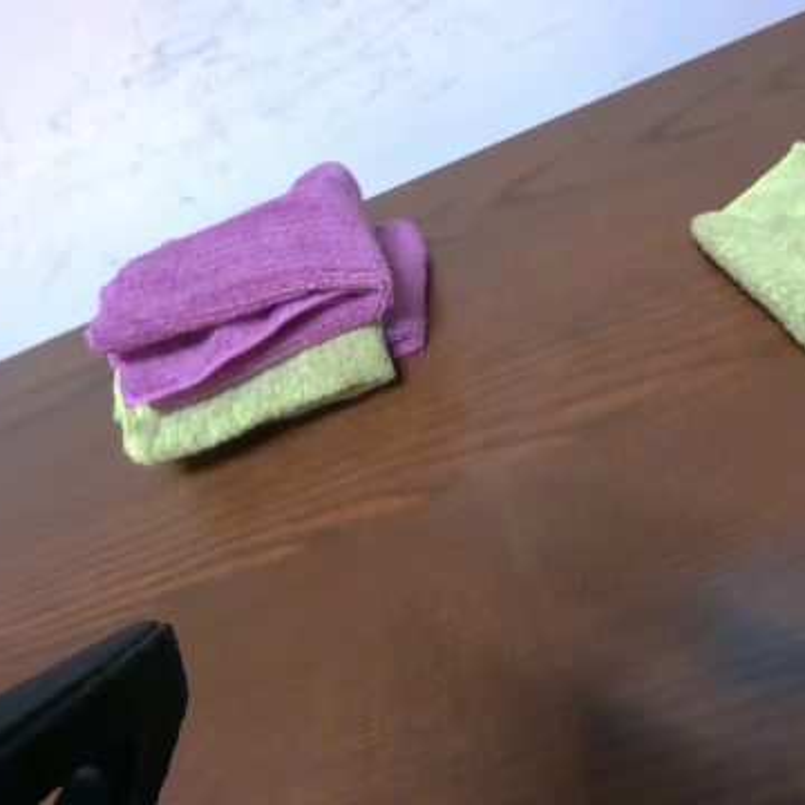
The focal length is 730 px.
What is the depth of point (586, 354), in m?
0.36
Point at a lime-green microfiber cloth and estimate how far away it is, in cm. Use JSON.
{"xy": [345, 367], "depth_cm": 37.7}
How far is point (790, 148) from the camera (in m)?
0.44
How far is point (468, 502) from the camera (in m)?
0.32
